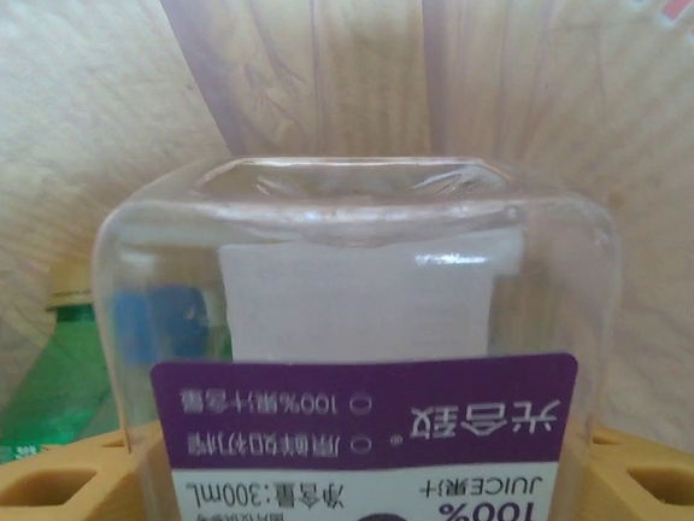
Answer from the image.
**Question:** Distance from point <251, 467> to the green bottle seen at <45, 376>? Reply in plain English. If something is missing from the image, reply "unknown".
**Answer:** Point <251, 467> lies at a distance from the green bottle seen at <45, 376> of about 14.6 cm.

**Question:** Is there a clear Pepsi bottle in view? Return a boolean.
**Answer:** False

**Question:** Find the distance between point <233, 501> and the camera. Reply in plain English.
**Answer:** The depth of point <233, 501> is 6.2 cm.

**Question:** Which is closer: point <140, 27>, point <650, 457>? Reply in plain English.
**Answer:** Looking at point <140, 27> and point <650, 457>, the camera sits closer to point <650, 457>.

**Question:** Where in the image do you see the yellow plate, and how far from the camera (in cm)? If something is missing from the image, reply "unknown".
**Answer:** unknown

